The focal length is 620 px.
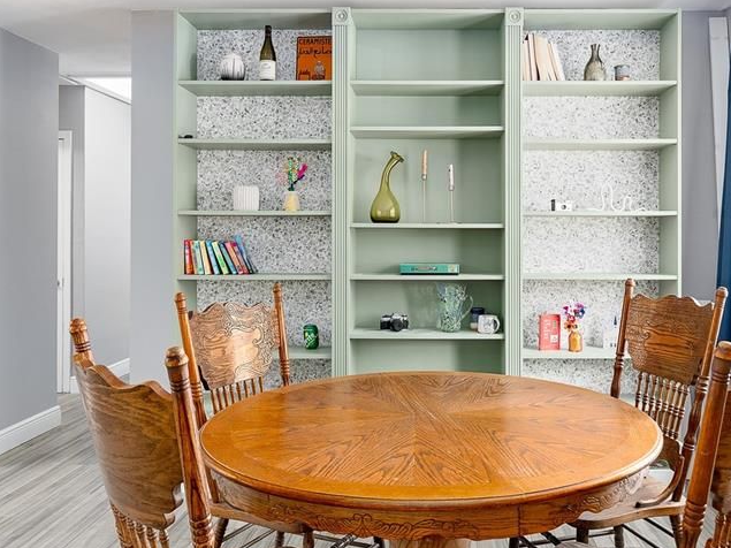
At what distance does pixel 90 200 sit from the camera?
5.65m

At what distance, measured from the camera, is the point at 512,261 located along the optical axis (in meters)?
3.23

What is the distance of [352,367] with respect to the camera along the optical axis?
3.41 meters

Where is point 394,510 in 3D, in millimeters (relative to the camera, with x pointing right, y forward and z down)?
(57, 1178, 441)

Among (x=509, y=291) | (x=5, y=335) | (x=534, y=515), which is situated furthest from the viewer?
(x=5, y=335)

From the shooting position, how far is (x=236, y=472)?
135 centimetres

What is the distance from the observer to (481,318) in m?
3.34

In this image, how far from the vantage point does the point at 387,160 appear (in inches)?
140

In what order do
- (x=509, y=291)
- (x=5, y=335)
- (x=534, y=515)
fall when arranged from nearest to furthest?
(x=534, y=515)
(x=509, y=291)
(x=5, y=335)

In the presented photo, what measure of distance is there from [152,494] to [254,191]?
8.26ft

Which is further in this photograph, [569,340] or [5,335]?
[5,335]

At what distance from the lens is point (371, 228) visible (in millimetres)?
3494

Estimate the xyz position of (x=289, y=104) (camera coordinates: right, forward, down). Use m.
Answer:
(-0.44, 3.64, -1.00)

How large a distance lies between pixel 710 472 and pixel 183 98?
10.5ft

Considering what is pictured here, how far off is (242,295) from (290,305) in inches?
11.6

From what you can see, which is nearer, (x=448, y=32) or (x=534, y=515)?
(x=534, y=515)

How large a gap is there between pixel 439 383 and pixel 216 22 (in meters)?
2.54

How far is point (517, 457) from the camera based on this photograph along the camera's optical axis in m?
1.36

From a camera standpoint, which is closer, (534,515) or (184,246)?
(534,515)

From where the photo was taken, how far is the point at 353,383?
2179 millimetres

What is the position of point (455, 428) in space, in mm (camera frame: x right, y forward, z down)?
(233, 1594, 396)

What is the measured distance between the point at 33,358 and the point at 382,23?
3156 millimetres

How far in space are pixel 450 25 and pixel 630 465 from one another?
109 inches
